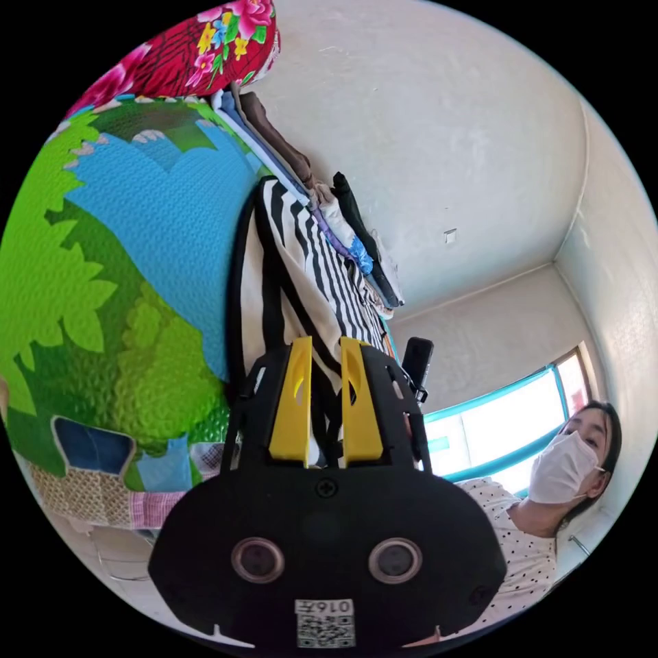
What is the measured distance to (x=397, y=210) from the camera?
116.1 cm

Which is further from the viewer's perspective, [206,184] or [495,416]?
[495,416]

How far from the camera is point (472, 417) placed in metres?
2.104

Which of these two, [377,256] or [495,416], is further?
[495,416]

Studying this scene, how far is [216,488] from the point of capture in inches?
1.66

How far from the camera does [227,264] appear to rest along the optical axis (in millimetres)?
193

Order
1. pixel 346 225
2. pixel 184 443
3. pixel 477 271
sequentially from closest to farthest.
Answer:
1. pixel 184 443
2. pixel 346 225
3. pixel 477 271

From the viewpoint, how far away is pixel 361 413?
0.074 metres

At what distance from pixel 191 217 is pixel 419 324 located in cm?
289.2

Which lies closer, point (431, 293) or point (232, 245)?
point (232, 245)

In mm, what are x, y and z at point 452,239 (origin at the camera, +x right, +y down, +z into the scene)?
(1100, -859, 1417)

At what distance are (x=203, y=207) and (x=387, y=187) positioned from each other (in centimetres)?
125.4

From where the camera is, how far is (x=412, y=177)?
0.922 metres

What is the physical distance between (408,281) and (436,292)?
1.897 ft

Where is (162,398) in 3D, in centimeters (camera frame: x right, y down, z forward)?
(-11.2, 4.3, 9.6)

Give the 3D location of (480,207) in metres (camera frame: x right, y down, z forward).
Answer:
(1.229, -1.039, 1.074)

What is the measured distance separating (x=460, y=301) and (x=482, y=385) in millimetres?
1223

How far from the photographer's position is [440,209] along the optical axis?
3.742 feet

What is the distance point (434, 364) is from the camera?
2.392 m

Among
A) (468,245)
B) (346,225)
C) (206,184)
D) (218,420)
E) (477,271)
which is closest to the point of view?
(218,420)

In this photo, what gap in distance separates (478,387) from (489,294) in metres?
1.333

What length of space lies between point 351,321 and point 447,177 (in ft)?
4.236

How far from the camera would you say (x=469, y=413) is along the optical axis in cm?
213.9
